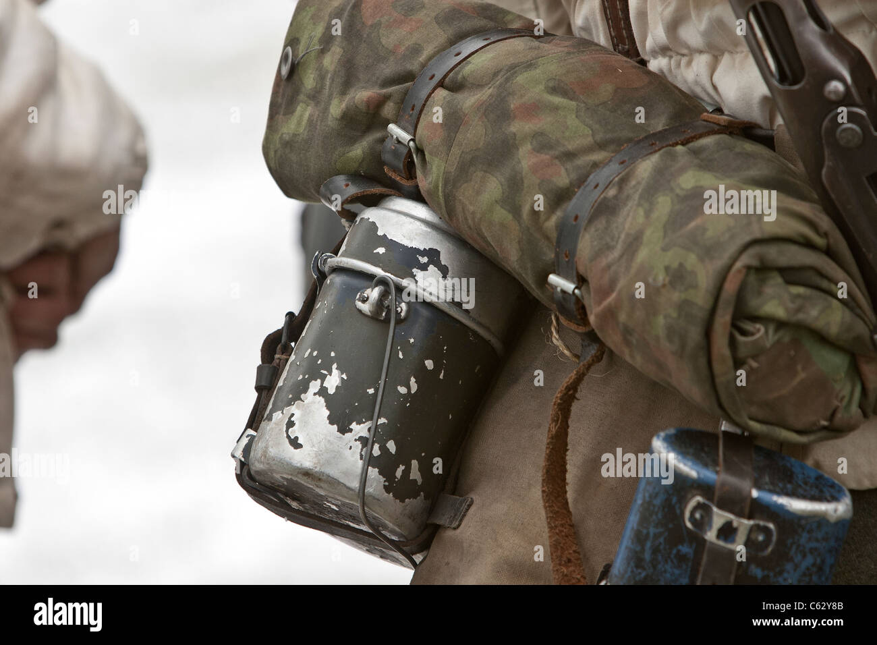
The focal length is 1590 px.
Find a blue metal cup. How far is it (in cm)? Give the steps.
Position in the image: (753, 540)
Edges: (629, 518), (848, 519)
Size in the image = sqrt((848 - 629)**2 + (519 - 518)**2) = 219 px
Actual size ~ 10.8 cm
Distance = focal length * actual size / size in the image = 1590 * 10.8 / 219 = 78.4 cm
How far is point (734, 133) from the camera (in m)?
0.822
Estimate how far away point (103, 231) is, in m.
0.765
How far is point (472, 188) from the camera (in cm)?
86.2
